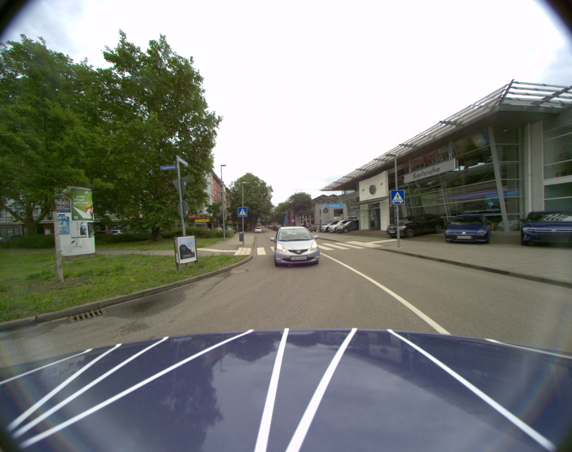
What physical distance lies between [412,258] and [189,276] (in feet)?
29.3

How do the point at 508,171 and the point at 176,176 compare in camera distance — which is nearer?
the point at 176,176

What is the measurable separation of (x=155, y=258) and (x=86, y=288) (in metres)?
5.26

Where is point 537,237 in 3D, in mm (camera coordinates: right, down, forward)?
(10523, 397, 8447)

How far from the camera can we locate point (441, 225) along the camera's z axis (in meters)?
15.7

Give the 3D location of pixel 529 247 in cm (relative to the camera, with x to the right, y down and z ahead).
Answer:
(1142, 89, 947)

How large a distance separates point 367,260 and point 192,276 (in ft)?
22.9

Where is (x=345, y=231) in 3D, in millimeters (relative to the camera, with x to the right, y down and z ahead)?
(7527, 368, 26142)

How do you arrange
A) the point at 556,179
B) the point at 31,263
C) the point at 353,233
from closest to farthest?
the point at 31,263 < the point at 556,179 < the point at 353,233

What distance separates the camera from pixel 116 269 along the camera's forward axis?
8.27 metres

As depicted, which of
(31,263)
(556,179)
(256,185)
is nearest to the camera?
(31,263)

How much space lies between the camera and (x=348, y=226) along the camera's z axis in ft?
86.3

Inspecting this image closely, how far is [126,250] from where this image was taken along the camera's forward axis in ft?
52.9

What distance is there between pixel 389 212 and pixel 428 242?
26.1ft

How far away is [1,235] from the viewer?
32635 millimetres

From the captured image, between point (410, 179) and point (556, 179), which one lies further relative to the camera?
point (410, 179)

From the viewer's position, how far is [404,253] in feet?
32.2

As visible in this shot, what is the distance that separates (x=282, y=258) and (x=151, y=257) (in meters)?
8.50

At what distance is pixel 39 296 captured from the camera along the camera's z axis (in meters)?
4.79

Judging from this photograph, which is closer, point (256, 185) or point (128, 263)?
point (128, 263)

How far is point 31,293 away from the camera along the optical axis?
5.20 meters

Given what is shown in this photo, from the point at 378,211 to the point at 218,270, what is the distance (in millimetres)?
23123

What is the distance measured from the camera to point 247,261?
9.21 metres
